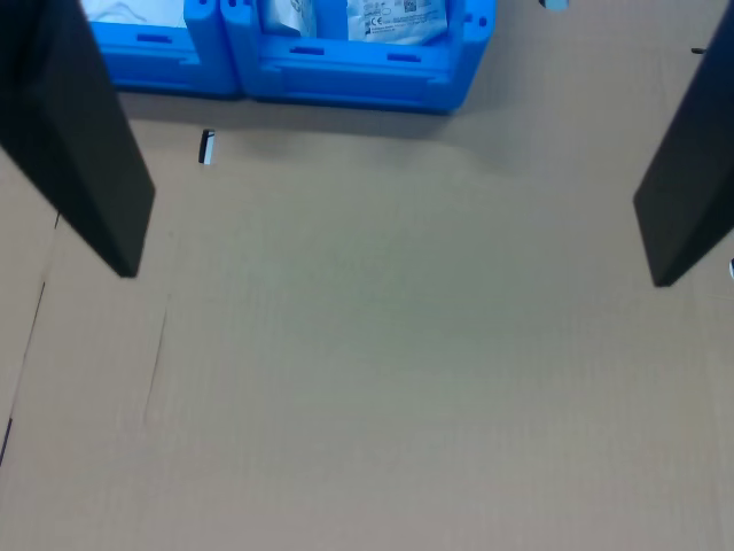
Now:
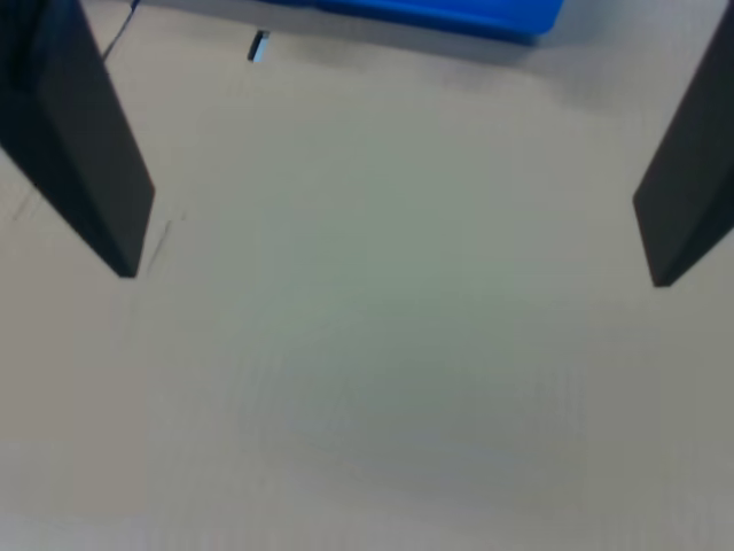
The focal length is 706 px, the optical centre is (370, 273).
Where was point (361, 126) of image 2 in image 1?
[311, 216]
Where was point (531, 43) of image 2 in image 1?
[447, 111]
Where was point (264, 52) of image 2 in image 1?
[213, 152]
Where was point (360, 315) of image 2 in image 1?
[335, 396]
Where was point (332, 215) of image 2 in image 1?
[297, 306]
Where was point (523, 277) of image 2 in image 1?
[463, 341]
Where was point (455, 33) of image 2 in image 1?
[380, 110]
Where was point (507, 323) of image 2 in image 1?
[455, 385]
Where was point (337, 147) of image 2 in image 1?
[293, 240]
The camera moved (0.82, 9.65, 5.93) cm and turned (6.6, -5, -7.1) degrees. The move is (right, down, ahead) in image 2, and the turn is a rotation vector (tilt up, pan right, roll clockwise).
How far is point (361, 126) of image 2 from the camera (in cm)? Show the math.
Match in image 1: (311, 216)
Lens distortion: small
Without the rotation = (311, 216) rotated by (-6.6, 5, 7.1) degrees = (375, 294)
Parallax in y = 294 - 126 = 168 px
Pixels from centre = 294 - 273 = 21 px
Depth = (focal length · move down - pixels from centre · move ahead) / parallax = (706 · 9.65 - 21 · 5.93) / 168 = (6812.9 - 124.53) / 168 = 6688.37 / 168 = 39.8 cm
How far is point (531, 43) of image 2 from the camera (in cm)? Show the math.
Match in image 1: (447, 111)
Lens distortion: small
Without the rotation = (447, 111) rotated by (-6.6, 5, 7.1) degrees = (522, 207)
Parallax in y = 207 - 43 = 164 px
Pixels from centre = 207 - 273 = -66 px
Depth = (focal length · move down - pixels from centre · move ahead) / parallax = (706 · 9.65 - (-66) · 5.93) / 164 = (6812.9 - (-391.38)) / 164 = 7204.28 / 164 = 43.9 cm
